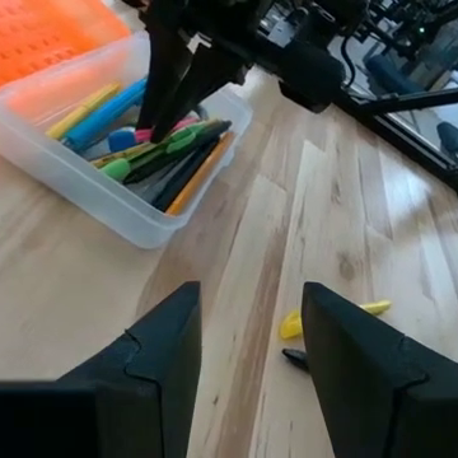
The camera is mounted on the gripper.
how far to strafe and how far to raise or lower to aim at the yellow marker located at (108, 90)
A) 10 cm left, 5 cm up
B) 10 cm left, 5 cm down
C) 10 cm right, 5 cm down
D) 10 cm right, 5 cm up
A)

I'm aiming for the orange pencil: left or right from here?
A) right
B) left
B)

Quick check: fingertips to the yellow marker located at (108, 90), along the approach axis, how far?
A) 11 cm
B) 5 cm
C) 2 cm
D) 25 cm
D)

How much more must the gripper move forward for its fingers to be level with the orange pencil?
A) 13 cm
B) 24 cm
C) 45 cm
D) 7 cm
B)

